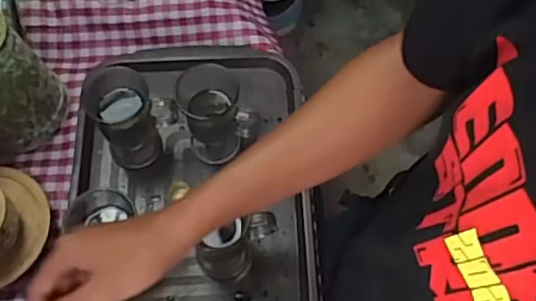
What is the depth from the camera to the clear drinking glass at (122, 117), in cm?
76.7
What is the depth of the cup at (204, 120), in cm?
78.3
